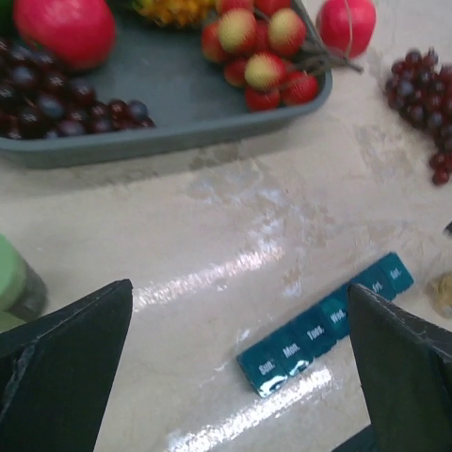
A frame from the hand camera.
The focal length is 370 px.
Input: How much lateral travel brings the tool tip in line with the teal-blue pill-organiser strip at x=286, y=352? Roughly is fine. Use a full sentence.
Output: The side-to-side move that centers the gripper on the teal-blue pill-organiser strip at x=286, y=352 is 32 millimeters to the right.
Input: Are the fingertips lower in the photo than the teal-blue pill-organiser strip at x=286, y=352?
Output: Nope.
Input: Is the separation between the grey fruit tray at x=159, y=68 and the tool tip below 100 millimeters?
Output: nope
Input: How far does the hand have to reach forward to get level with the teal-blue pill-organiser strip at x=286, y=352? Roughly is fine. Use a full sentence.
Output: Along the tool axis, the teal-blue pill-organiser strip at x=286, y=352 sits beyond the tool tip by 48 millimeters.
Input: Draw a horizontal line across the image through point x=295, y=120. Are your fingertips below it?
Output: Yep.
